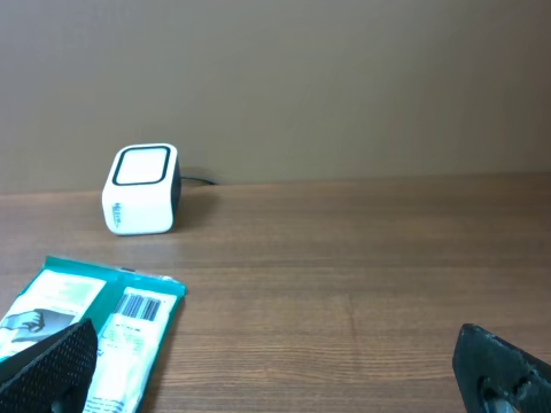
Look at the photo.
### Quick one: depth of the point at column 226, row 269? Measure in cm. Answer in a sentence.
Seen from the camera, the point at column 226, row 269 lies at a depth of 42.2 centimetres.

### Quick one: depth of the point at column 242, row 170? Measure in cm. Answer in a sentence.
Seen from the camera, the point at column 242, row 170 lies at a depth of 62.4 centimetres.

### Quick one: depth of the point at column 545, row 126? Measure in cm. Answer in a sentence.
Seen from the camera, the point at column 545, row 126 lies at a depth of 59.0 centimetres.

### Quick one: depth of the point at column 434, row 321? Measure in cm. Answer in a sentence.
Seen from the camera, the point at column 434, row 321 lies at a depth of 33.7 centimetres.

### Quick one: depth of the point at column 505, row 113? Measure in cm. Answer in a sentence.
Seen from the camera, the point at column 505, row 113 lies at a depth of 58.0 centimetres.

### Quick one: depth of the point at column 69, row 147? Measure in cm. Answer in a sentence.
Seen from the camera, the point at column 69, row 147 lies at a depth of 60.4 centimetres.

